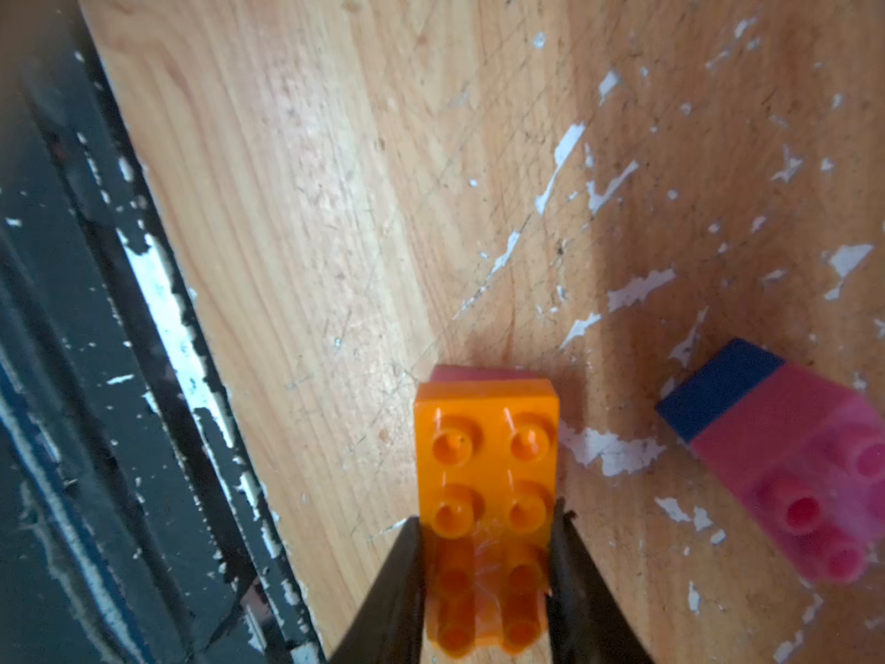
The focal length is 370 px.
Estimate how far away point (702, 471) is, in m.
0.121
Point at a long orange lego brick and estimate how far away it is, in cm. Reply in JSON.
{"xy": [488, 460], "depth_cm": 8.2}
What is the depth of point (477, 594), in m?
0.088
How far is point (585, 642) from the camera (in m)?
0.062
